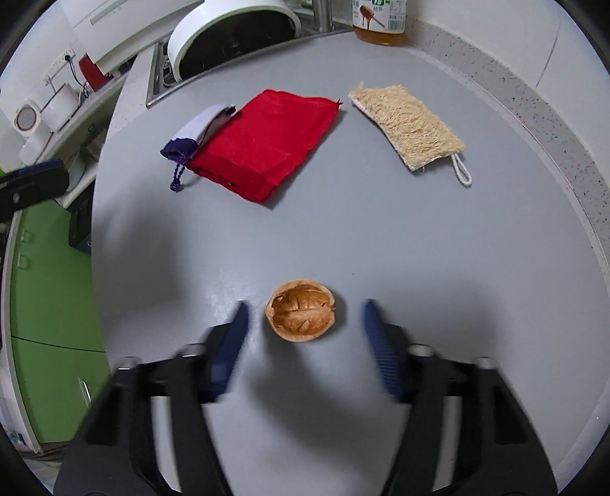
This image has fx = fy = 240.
- camera range to point (257, 419): 11.4 cm
- greater camera distance (point (288, 50), point (304, 95)): point (288, 50)
- point (262, 361) range from camera: 12.7 cm
- point (307, 140) z-depth: 17.6 cm
- depth at point (236, 273): 14.8 cm
- point (189, 100) depth: 23.8 cm
